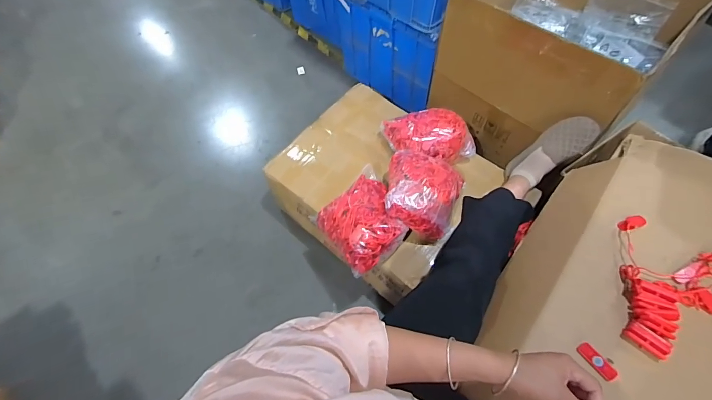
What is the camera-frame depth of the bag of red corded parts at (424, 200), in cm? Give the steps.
Opposite edges: (443, 160), (416, 233)
Physical span across the view ≈ 19.0 cm
Span in the image = √((443 - 416)² + (233 - 160)²) = 78 px
Focal length ≈ 350 px
Distance from the camera = focal length · physical span / span in the image = 350 · 19.0 / 78 = 85.3 cm
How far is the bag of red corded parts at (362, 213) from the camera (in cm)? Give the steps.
Opposite edges: (340, 195), (388, 257)
Physical span across the view ≈ 19.2 cm
Span in the image = √((388 - 340)² + (257 - 195)²) = 78 px
Distance from the camera = focal length · physical span / span in the image = 350 · 19.2 / 78 = 86.2 cm
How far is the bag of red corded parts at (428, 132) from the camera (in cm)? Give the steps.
Opposite edges: (381, 125), (475, 146)
Physical span across the view ≈ 26.4 cm
Span in the image = √((475 - 381)² + (146 - 125)²) = 96 px
Distance from the camera = focal length · physical span / span in the image = 350 · 26.4 / 96 = 96.2 cm
